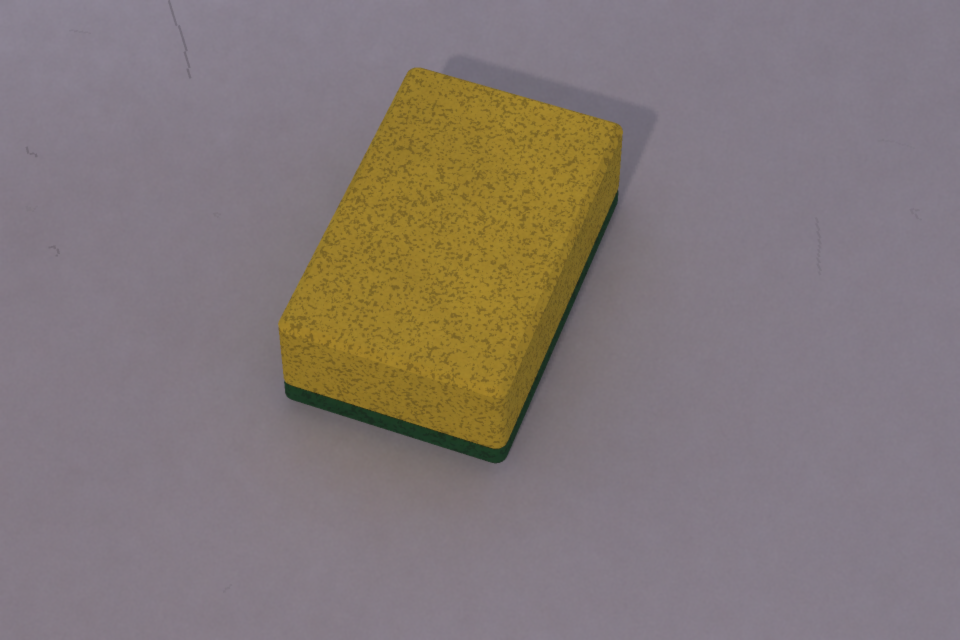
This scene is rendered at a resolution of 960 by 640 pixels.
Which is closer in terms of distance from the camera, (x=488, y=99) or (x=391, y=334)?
(x=391, y=334)

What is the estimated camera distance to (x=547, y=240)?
0.68 metres

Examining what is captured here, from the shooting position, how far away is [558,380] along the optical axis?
27.29 inches

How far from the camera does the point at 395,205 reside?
686 millimetres

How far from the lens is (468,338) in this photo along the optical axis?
0.66 meters

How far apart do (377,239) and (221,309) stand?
5.5cm

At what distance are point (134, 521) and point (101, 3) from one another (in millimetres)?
182

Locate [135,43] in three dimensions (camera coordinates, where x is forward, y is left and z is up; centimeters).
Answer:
(76.3, 10.1, 8.1)

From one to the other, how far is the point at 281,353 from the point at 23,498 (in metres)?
0.08

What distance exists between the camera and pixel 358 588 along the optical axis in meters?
0.66

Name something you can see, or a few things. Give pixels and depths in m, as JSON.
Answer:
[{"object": "sponge", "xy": [452, 264], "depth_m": 0.674}]

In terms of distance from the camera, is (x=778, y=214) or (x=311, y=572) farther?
(x=778, y=214)

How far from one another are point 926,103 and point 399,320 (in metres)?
0.18

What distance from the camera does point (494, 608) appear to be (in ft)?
2.14

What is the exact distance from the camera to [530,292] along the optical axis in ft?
2.19

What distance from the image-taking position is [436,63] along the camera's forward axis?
75.9 cm

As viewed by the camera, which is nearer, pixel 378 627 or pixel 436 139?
pixel 378 627

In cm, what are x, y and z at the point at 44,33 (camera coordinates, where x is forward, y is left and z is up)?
(76.6, 12.8, 8.4)
